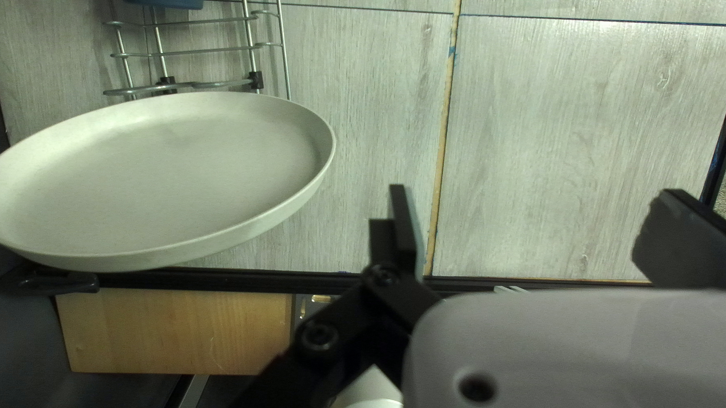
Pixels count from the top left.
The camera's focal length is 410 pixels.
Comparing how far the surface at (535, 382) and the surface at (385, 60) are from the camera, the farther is the surface at (385, 60).
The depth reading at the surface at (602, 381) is 6.4 centimeters.
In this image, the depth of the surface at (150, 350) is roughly 52.7 centimeters.
